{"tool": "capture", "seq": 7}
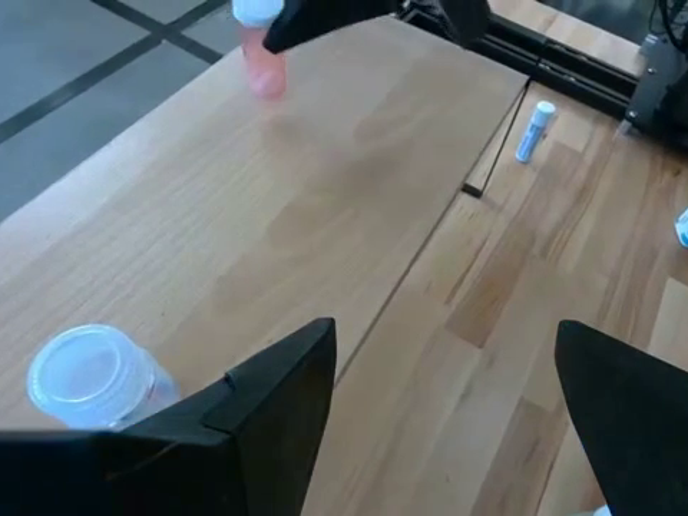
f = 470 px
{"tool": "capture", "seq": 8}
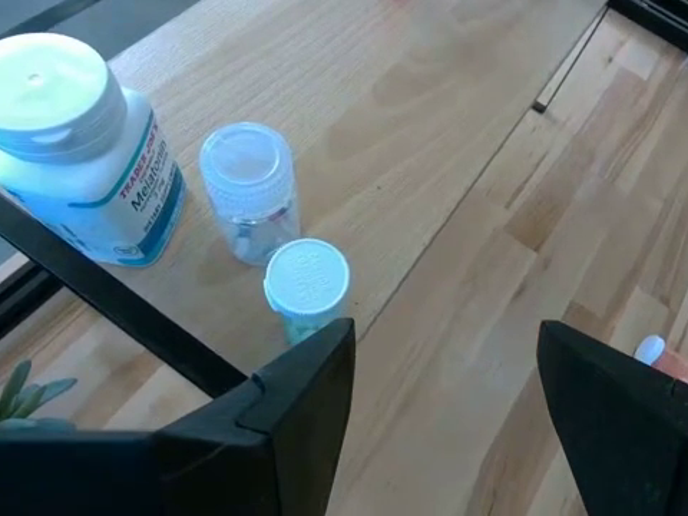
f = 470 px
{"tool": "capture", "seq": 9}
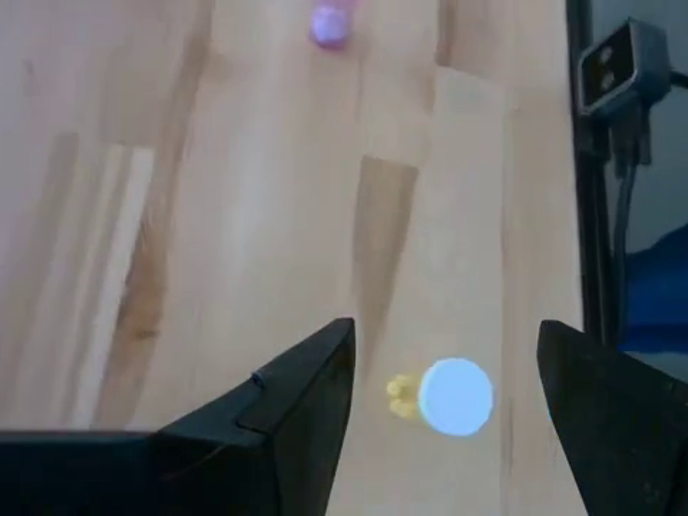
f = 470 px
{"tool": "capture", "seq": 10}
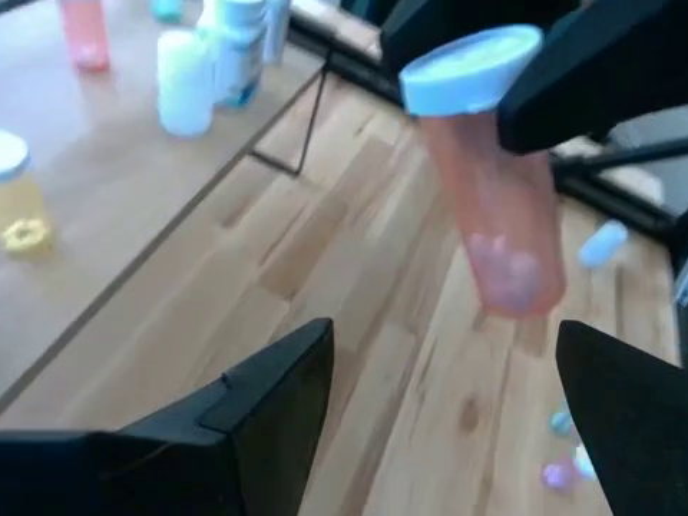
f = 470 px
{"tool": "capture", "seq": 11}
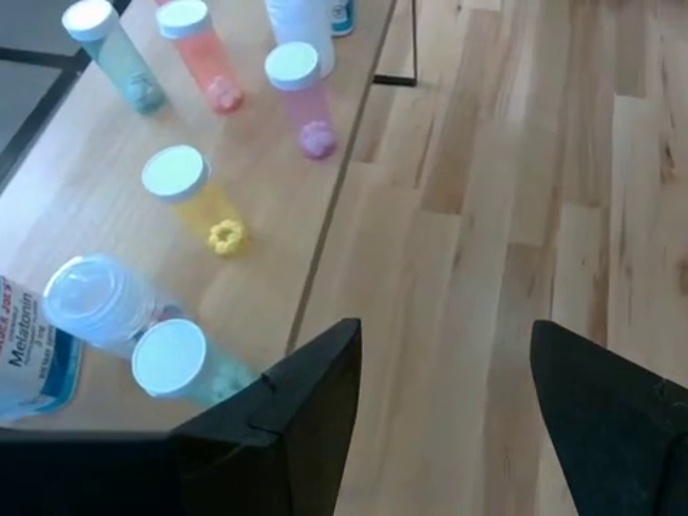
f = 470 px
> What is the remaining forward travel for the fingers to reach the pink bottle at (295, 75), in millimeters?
140 millimetres
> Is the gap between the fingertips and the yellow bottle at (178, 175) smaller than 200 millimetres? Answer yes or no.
yes
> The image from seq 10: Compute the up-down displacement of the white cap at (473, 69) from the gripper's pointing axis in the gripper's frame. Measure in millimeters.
60 millimetres up
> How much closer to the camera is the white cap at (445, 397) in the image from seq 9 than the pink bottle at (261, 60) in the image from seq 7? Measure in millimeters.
127 millimetres
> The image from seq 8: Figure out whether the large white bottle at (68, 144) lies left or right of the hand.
left
